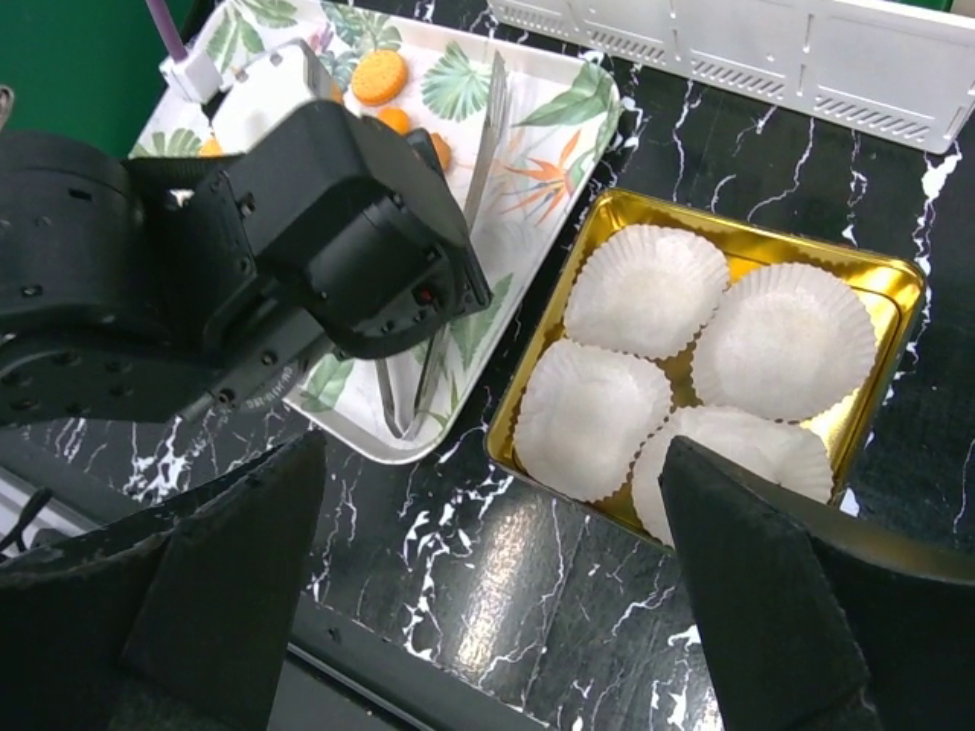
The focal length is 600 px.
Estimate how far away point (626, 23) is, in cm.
37.9
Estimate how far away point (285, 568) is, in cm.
12.3
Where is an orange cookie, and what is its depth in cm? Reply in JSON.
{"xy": [381, 75], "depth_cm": 47.0}
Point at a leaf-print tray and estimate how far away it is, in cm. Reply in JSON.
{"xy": [564, 113], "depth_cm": 41.7}
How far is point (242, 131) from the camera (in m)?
0.276
